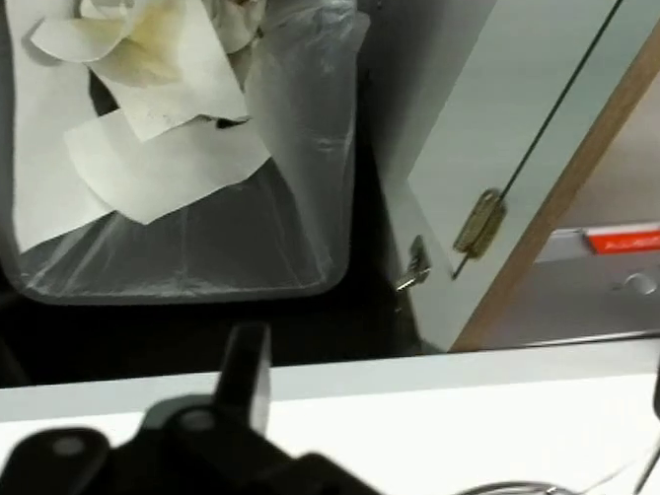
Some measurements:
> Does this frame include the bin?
Yep.
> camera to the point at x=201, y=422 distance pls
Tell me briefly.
112 millimeters from the camera.
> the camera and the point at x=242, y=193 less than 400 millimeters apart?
Nope.
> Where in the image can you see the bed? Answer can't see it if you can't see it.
can't see it
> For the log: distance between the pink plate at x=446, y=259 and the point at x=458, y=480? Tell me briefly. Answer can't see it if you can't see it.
can't see it
